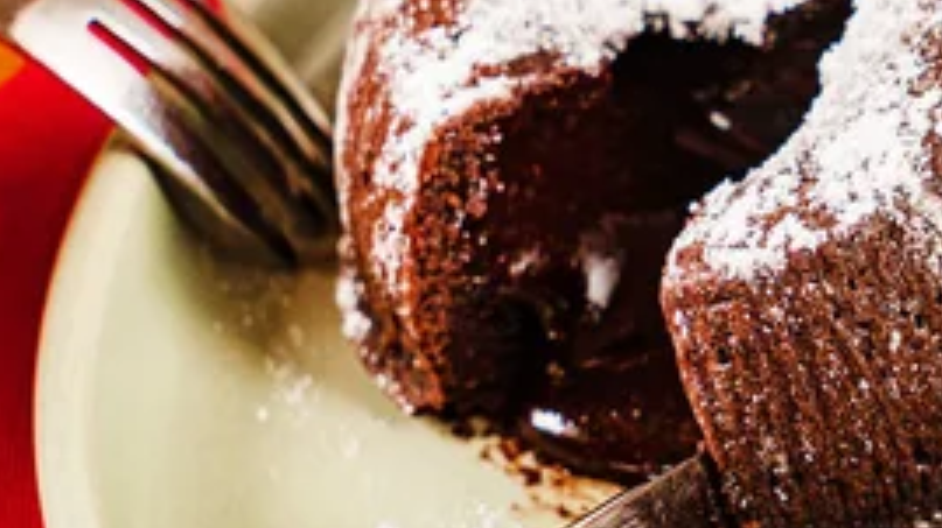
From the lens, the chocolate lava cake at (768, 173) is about 30 centimetres away.
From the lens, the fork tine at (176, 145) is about 32 centimetres away.
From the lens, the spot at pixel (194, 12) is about 32 centimetres away.
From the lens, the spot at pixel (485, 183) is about 31 centimetres away.
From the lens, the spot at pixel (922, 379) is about 30 centimetres away.
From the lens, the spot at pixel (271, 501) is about 31 centimetres away.
